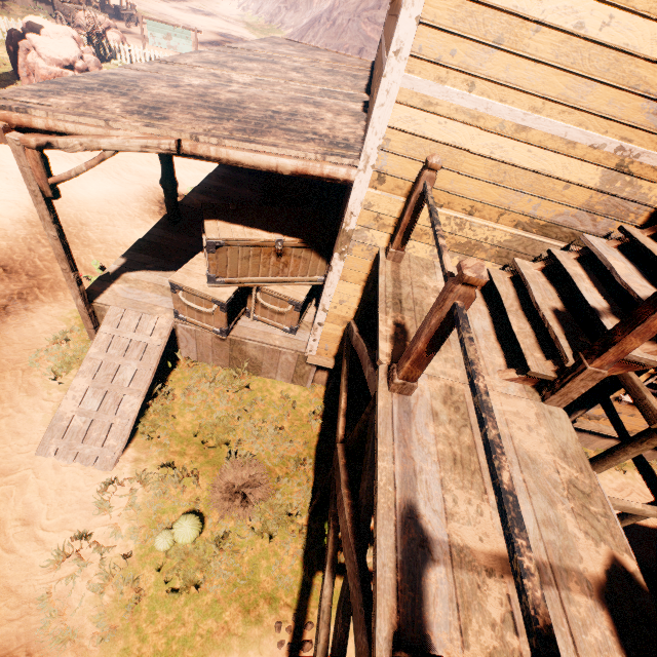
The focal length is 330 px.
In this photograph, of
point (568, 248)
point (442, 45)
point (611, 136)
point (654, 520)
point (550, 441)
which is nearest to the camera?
point (550, 441)

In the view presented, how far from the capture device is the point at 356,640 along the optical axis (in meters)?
1.79

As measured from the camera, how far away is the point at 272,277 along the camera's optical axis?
17.7ft

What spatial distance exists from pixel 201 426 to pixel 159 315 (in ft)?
6.63

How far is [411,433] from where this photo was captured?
2342 mm

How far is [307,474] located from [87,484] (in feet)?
10.1

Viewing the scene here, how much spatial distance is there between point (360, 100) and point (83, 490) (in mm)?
7614

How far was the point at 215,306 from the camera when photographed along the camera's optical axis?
17.0 feet

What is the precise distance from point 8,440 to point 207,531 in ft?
10.4

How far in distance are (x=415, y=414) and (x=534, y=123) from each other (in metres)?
2.96

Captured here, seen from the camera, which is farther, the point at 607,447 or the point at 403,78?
the point at 607,447

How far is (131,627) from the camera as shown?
3.71m

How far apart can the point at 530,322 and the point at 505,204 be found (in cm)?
138

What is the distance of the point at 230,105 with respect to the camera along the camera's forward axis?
4641 mm

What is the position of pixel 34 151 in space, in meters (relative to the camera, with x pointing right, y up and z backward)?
(-3.32, 2.00, -3.71)

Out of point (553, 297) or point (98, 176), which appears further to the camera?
point (98, 176)

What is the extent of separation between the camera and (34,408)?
5078 millimetres

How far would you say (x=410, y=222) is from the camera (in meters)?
3.60

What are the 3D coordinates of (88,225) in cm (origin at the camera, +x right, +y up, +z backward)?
(-611, 263, -838)

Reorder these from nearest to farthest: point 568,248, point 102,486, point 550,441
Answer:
point 550,441
point 568,248
point 102,486

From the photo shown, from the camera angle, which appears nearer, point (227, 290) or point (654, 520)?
point (227, 290)

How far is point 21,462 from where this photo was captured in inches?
179

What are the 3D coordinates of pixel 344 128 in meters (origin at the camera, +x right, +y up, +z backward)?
(0.21, 2.68, -4.41)
